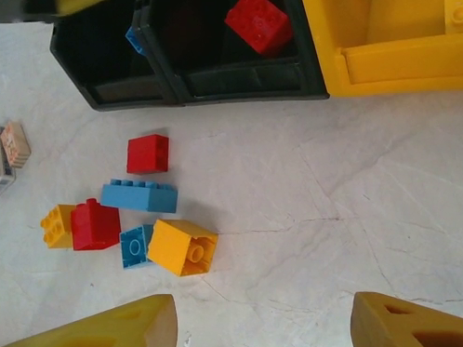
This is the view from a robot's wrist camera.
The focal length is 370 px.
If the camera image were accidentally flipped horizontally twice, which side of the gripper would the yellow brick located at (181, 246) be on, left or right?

left

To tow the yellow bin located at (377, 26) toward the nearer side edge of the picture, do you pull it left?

no

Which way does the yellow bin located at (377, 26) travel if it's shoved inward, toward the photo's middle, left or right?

left

